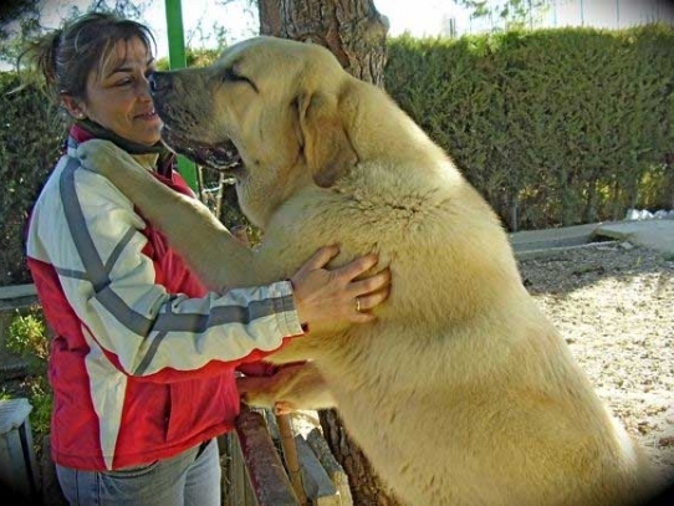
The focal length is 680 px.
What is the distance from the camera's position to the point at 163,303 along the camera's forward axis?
186cm

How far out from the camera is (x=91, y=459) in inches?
80.2

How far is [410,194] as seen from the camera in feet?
7.67

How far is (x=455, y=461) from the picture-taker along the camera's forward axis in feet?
7.26

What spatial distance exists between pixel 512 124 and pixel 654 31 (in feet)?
9.06

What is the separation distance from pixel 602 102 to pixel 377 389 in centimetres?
940

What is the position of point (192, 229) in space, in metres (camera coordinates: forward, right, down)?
(2.34, -0.50, -0.08)

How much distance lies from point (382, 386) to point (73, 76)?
1.47 metres

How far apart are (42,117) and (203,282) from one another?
6.68m

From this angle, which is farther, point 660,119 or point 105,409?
point 660,119

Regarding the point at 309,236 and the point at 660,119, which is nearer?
the point at 309,236

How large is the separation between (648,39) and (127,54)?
1023 centimetres

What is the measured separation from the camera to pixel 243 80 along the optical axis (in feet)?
8.72

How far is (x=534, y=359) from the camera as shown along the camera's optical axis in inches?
89.2

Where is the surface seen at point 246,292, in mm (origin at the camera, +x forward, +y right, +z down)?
(1953, -259, 114)

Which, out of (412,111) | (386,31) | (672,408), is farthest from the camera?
(412,111)

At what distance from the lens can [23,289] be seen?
7.66 m

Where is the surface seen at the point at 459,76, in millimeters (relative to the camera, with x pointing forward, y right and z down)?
(9666, 1755, -2531)

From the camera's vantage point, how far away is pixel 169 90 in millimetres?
2540

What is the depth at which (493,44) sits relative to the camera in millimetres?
9758

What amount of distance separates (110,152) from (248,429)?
1.03 m

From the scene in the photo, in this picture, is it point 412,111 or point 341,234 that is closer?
point 341,234

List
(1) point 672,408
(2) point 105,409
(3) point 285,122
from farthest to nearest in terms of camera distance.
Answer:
(1) point 672,408 → (3) point 285,122 → (2) point 105,409
